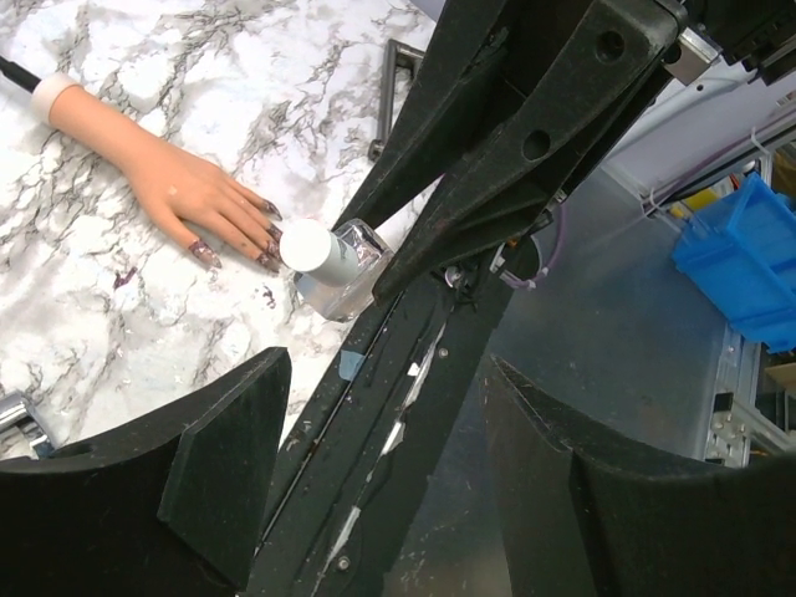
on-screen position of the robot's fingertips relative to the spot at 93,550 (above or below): Above.
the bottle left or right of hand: Left.
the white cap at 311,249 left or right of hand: Left.
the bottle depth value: 150 millimeters.
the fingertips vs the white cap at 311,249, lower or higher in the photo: Lower.
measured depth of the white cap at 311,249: 138 millimeters.
